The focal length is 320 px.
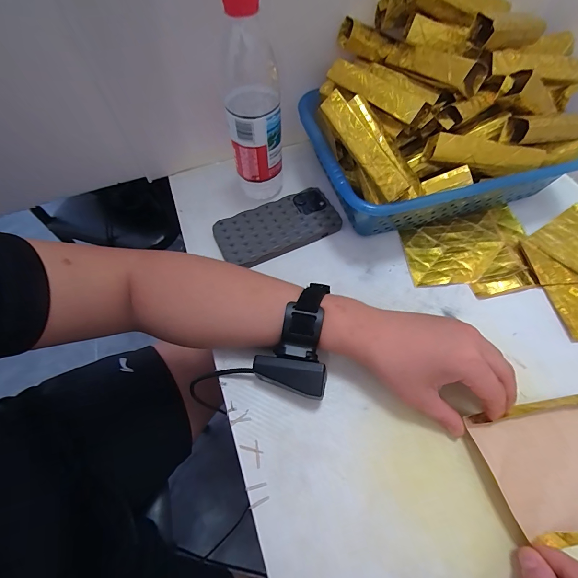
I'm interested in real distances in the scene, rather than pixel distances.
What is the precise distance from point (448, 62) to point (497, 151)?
109mm

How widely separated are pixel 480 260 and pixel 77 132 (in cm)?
51.4

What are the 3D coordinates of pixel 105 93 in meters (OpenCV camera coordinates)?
(-0.181, -0.193, 0.311)

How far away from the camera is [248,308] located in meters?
0.30

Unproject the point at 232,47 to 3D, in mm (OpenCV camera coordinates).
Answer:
(-55, -237, 310)

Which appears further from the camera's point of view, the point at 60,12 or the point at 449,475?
the point at 449,475

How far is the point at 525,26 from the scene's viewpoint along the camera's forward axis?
347 millimetres

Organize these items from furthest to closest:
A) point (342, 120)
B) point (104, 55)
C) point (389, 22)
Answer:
point (389, 22)
point (342, 120)
point (104, 55)

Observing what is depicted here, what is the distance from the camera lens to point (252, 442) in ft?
0.99

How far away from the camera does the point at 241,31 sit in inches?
11.57

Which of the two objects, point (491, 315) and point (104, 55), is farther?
point (491, 315)

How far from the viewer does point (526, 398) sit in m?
0.32

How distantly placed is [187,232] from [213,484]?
2.681ft

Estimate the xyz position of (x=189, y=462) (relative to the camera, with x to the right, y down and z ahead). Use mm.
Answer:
(-296, 518, 941)

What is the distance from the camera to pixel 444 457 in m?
0.29

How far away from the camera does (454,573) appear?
0.831ft

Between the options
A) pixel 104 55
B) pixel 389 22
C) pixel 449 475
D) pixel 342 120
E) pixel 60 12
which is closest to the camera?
pixel 60 12

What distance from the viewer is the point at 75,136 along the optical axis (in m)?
0.38

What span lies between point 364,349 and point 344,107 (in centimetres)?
25.3

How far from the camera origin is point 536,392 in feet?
1.06

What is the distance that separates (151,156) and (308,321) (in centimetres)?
31.9

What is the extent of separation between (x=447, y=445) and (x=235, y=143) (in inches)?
15.50
